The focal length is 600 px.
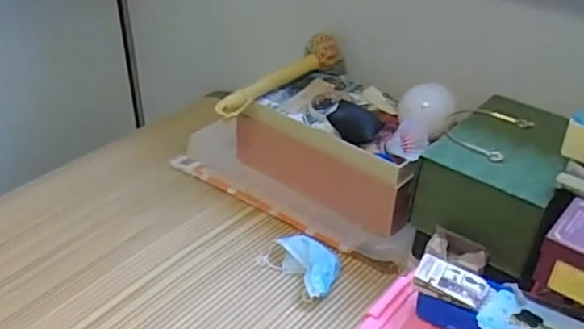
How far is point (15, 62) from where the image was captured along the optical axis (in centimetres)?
150.0

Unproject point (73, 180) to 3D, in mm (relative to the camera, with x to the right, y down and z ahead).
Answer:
(-438, 31, 1200)

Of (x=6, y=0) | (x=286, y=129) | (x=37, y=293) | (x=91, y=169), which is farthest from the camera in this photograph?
(x=6, y=0)

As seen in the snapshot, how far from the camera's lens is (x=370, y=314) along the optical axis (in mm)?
704

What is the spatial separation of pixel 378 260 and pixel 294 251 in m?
0.147

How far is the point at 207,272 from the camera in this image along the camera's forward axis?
0.970m

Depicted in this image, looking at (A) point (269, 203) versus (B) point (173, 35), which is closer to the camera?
(A) point (269, 203)

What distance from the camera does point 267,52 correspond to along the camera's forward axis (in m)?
1.476

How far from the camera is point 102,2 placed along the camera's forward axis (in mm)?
1594

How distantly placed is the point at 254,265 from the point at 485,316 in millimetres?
413

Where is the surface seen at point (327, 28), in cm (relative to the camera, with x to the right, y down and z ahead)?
(8.5, -32.9, 145.2)

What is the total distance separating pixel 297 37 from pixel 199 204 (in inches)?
21.55

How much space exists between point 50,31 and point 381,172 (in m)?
1.028

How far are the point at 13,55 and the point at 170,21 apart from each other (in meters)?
0.396

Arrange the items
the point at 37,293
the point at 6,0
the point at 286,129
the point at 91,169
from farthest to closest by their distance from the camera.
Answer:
the point at 6,0, the point at 91,169, the point at 286,129, the point at 37,293

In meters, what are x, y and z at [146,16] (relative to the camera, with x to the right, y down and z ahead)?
(-0.381, -0.388, 1.572)

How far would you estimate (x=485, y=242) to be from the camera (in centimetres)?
86.4

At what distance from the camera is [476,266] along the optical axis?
0.840 m

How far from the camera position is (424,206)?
90.3 centimetres

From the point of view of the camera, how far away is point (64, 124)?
1.619 m

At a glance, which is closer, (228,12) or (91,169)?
(91,169)

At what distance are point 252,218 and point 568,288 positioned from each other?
0.562m
